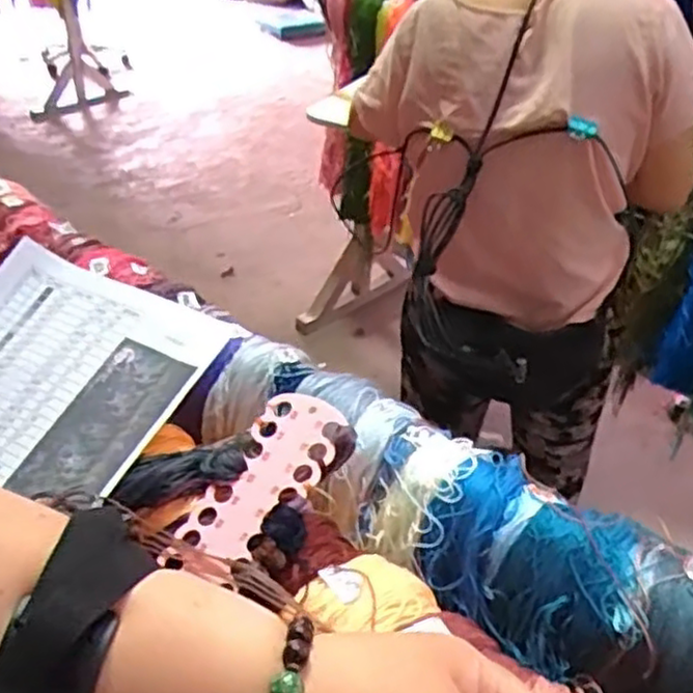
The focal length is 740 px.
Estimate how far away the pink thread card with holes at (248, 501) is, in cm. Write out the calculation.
Opposite edges: (326, 402), (192, 570)
Physical span ≈ 12.5 cm
Span in pixels = √((326 − 192)² + (570 − 402)²) = 215 px
Distance = focal length × physical span / span in pixels = 740 × 12.5 / 215 = 43.0 cm
